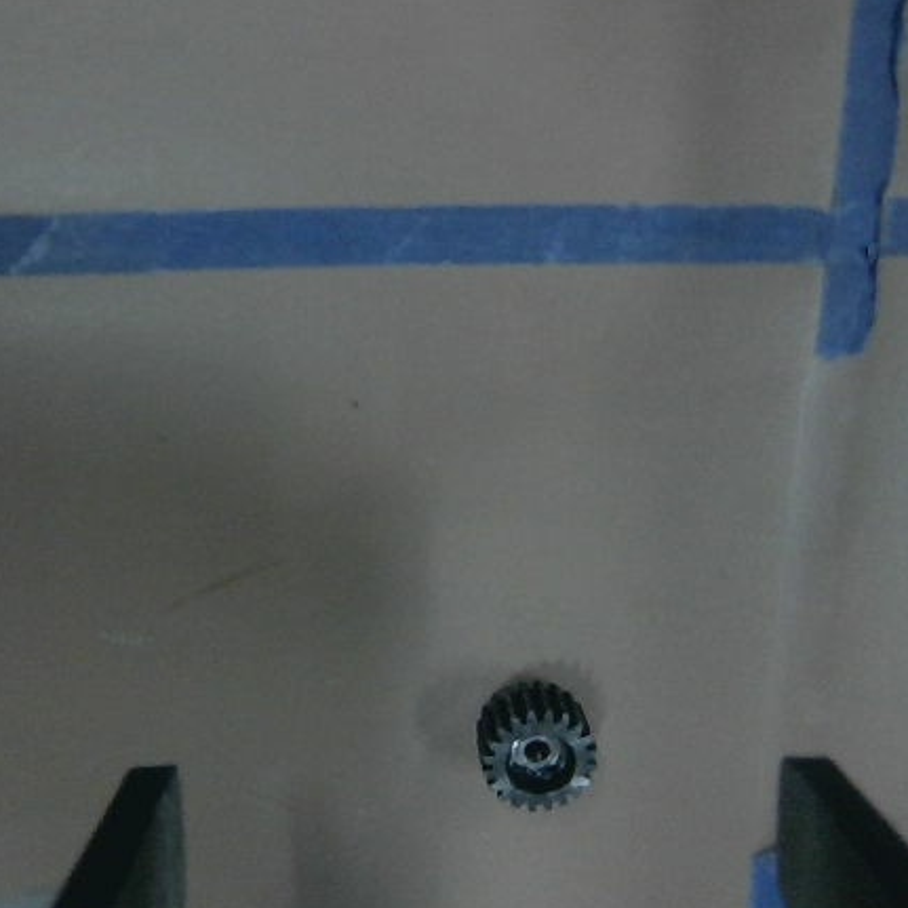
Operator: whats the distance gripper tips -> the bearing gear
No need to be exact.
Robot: 2 centimeters
